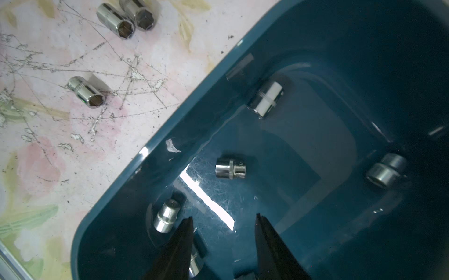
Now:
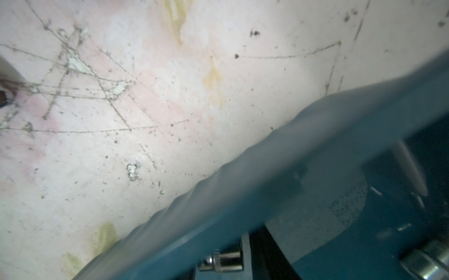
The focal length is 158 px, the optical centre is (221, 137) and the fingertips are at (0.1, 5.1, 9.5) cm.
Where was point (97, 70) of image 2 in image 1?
[147, 76]
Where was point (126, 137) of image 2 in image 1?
[164, 112]
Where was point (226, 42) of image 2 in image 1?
[215, 45]
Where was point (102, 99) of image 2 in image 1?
[150, 92]
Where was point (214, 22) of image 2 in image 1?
[207, 36]
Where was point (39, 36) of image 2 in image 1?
[117, 64]
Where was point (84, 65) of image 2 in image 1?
[139, 75]
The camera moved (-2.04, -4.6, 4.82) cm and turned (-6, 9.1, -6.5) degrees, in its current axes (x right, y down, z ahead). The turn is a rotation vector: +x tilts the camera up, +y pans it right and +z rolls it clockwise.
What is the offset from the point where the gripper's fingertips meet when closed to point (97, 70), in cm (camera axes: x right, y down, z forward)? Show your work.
In image 1: (147, 76)
Lens distortion: small, but non-square pixels can throw off triangulation
Depth: about 8.7 cm
Right of the camera: about -6.9 cm
Down from the camera: about -3.5 cm
From the fingertips = (right, down, depth) - fingertips = (-6.9, -3.5, 8.7) - (0.1, 5.1, 9.5) = (-7.0, -8.6, -0.8) cm
Would the fingertips close on that exact spot? no
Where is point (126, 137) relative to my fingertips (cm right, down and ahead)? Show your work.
In image 1: (164, 112)
Lens distortion: small
With the camera's turn undone = (164, 112) rotated by (6, -9.1, 6.5) degrees = (136, 84)
Disparity in y = 84 - 137 = -53 px
Pixels from centre = 84 - 137 = -53 px
Depth = (focal length * move down - pixels from centre * move ahead) / disparity = (158 * (-4.6) - (-53) * 4.82) / (-53) = (-726.8 - (-255.46)) / (-53) = -471.34 / (-53) = 8.9 cm
Right of the camera = (x - centre x) * depth / focal length = (126 - 221) * 8.9 / 158 = -5.4 cm
Down from the camera = (y - centre y) * depth / focal length = (137 - 137) * 8.9 / 158 = 0.0 cm
From the fingertips = (right, down, depth) - fingertips = (-5.4, 0.0, 8.9) - (0.1, 5.1, 9.5) = (-5.5, -5.1, -0.6) cm
Would the fingertips close on that exact spot? no
